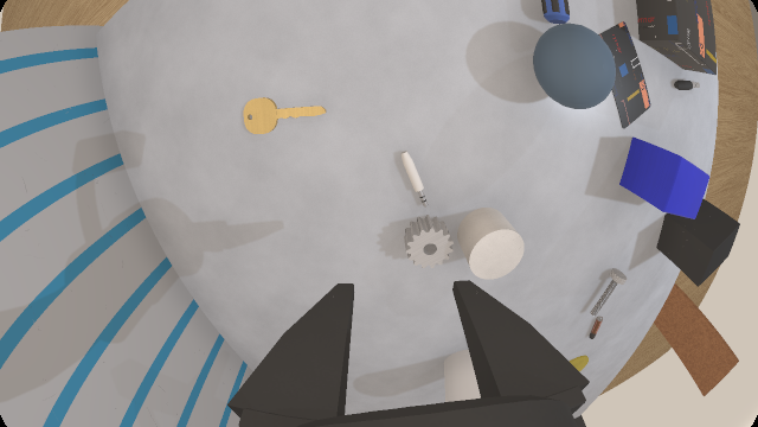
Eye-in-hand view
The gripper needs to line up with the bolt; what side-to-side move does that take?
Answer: Best guess: 27 centimetres right.
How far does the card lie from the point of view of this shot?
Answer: It's roughly 14 centimetres from the lens.
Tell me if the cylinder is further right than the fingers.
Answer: yes
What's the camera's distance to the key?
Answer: Roughly 16 centimetres from the viewpoint.
